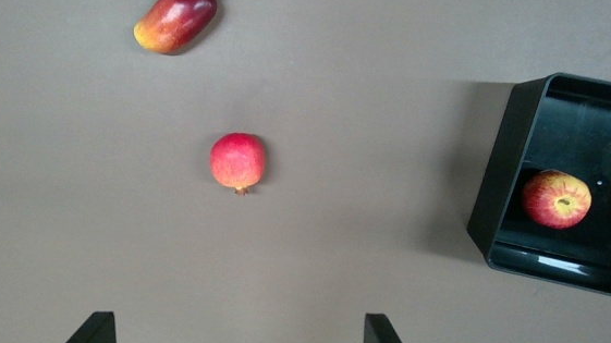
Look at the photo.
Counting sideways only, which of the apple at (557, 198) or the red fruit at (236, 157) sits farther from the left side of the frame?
the apple

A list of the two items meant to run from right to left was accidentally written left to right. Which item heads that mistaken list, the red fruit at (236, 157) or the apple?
the red fruit

